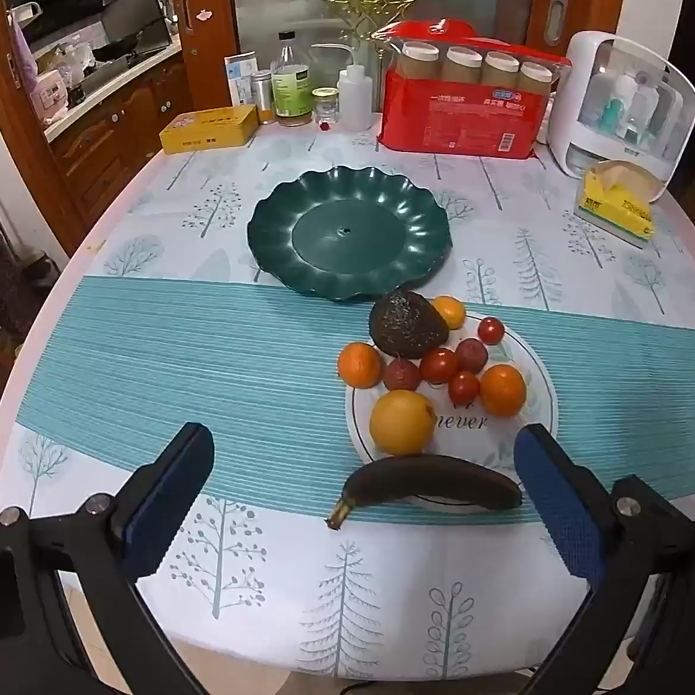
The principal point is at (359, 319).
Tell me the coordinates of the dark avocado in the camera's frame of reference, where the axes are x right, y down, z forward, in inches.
(1.6, 0.1, 12.2)
